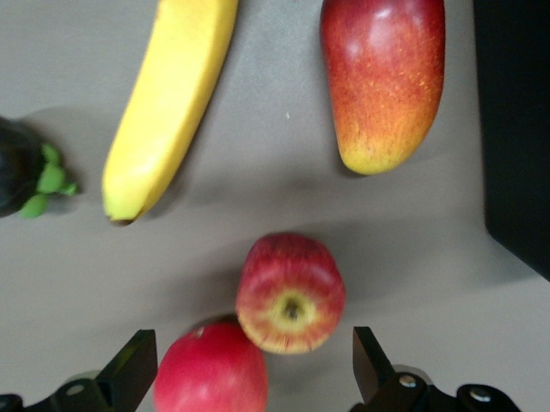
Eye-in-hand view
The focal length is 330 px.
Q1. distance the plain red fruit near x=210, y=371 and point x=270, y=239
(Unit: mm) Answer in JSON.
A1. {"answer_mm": 91}

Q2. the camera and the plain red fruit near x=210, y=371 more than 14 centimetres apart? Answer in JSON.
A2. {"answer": true}

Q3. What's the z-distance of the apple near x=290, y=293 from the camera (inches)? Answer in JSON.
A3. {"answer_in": 7.4}

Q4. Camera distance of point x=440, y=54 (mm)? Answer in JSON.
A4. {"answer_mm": 165}

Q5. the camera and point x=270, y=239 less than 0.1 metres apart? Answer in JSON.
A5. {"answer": false}

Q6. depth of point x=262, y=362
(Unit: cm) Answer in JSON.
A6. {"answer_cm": 23.9}

